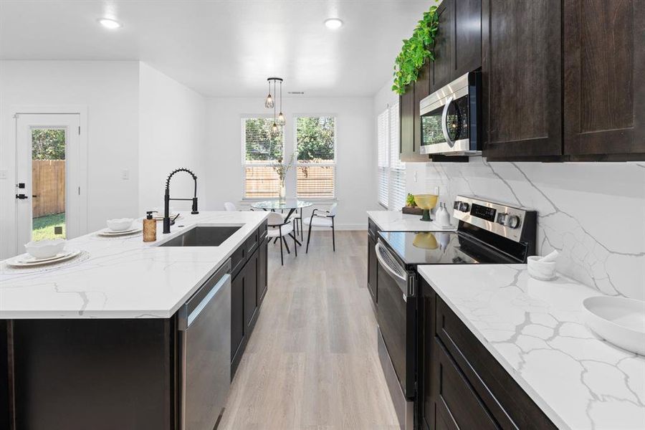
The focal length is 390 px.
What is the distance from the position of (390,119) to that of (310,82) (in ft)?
4.63

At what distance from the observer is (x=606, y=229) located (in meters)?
1.34

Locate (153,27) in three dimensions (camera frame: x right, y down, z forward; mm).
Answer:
(-1644, -1817, 3814)

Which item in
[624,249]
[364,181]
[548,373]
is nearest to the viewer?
[548,373]

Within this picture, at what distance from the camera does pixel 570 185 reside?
5.06 ft

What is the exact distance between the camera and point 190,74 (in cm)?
577

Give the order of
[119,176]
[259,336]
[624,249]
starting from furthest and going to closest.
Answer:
1. [119,176]
2. [259,336]
3. [624,249]

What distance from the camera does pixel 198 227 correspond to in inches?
117

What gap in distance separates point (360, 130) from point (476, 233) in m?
5.75

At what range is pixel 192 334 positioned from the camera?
1.42 meters

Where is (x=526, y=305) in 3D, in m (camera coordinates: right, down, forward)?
(0.64, 0.28, 1.23)

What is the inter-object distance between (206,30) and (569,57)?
11.9 feet

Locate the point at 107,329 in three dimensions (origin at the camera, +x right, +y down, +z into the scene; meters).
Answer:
(-0.70, 0.37, 1.28)

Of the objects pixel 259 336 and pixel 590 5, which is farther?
pixel 259 336

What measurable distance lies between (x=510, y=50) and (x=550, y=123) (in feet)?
1.33

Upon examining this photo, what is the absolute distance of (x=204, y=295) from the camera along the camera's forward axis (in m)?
1.60

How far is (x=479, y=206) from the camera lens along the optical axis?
2291 mm

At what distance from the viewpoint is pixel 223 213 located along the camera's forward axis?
361cm

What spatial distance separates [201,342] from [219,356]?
1.10 feet

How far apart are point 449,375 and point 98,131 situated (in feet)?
16.9

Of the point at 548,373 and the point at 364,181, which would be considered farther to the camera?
the point at 364,181

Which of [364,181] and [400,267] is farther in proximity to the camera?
[364,181]

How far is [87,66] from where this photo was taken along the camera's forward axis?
4934mm
